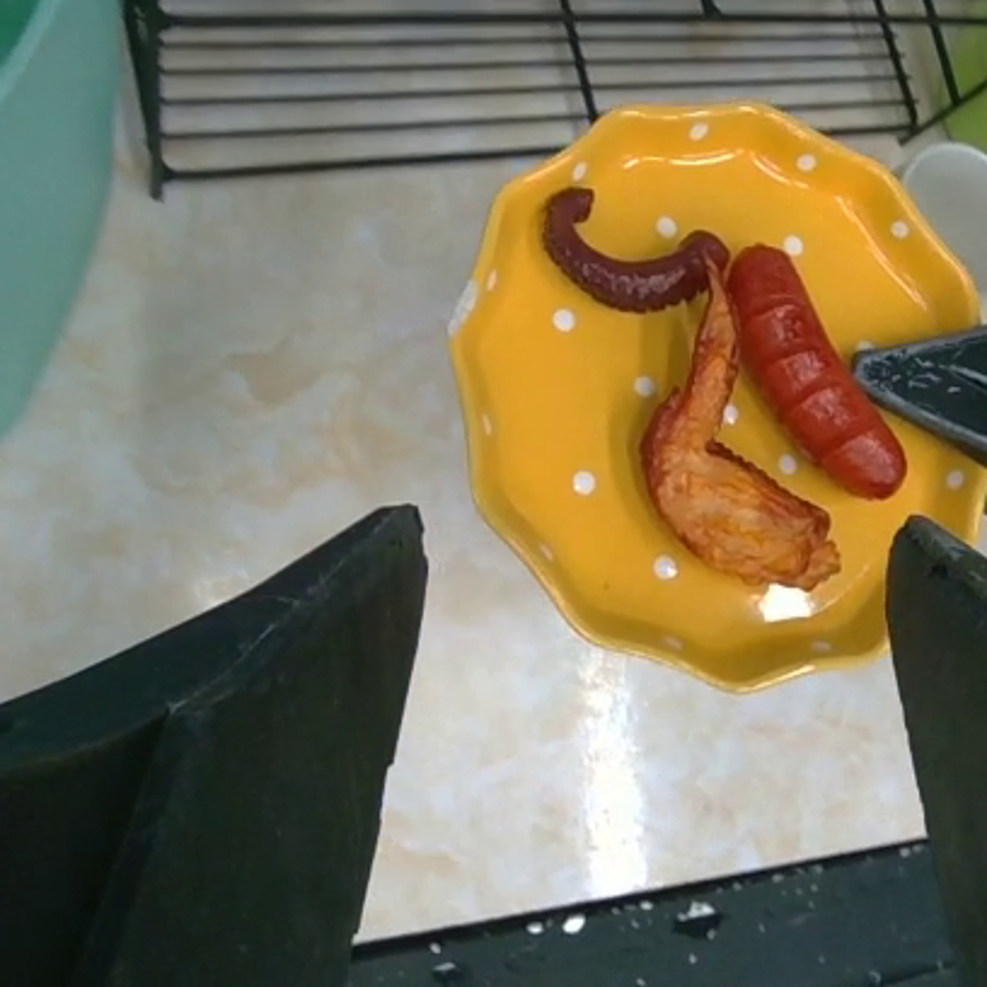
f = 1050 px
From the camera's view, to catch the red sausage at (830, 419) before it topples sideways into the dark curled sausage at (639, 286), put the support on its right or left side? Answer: Left.
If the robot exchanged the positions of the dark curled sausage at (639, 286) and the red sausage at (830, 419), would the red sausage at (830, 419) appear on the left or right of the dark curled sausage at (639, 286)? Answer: Left.
